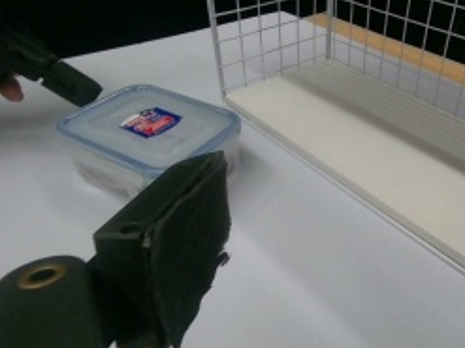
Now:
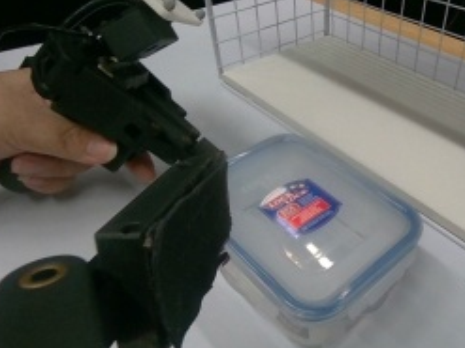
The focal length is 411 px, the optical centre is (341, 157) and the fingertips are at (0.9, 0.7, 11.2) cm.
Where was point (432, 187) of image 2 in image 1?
[435, 215]
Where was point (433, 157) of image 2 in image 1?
[436, 183]
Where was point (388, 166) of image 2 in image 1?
[391, 192]
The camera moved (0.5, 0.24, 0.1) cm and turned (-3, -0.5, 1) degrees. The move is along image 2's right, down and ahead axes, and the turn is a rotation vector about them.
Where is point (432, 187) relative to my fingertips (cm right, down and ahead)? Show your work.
Same point in image 1: (435, 215)
Lens distortion: small
With the camera's turn undone = (435, 215) rotated by (3, 0.5, -1) degrees = (439, 192)
Parallax in x = 439 − 432 = 7 px, too small to triangulate
Estimated depth ≈ 29.9 cm
Right of the camera = (x − centre x) × depth ÷ focal length = (432 − 341) × 29.9 ÷ 411 = 6.6 cm
Down from the camera = (y − centre y) × depth ÷ focal length = (187 − 157) × 29.9 ÷ 411 = 2.2 cm
Offset = (right, down, depth) − fingertips = (6.6, 2.2, 29.9) − (0.9, 0.7, 11.2) = (5.7, 1.5, 18.7) cm
Between the fingers? no
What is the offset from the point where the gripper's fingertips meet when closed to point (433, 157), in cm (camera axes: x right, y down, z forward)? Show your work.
Same point in image 1: (436, 183)
Lens distortion: small
With the camera's turn undone = (436, 183) rotated by (3, 0.5, -1) degrees = (440, 160)
Parallax in x = 440 − 433 = 7 px, too small to triangulate
Estimated depth ≈ 32.6 cm
Right of the camera = (x − centre x) × depth ÷ focal length = (433 − 341) × 32.6 ÷ 411 = 7.3 cm
Down from the camera = (y − centre y) × depth ÷ focal length = (157 − 157) × 32.6 ÷ 411 = 0.0 cm
Offset = (right, down, depth) − fingertips = (7.3, 0.0, 32.6) − (0.9, 0.7, 11.2) = (6.4, -0.7, 21.4) cm
Between the fingers? no
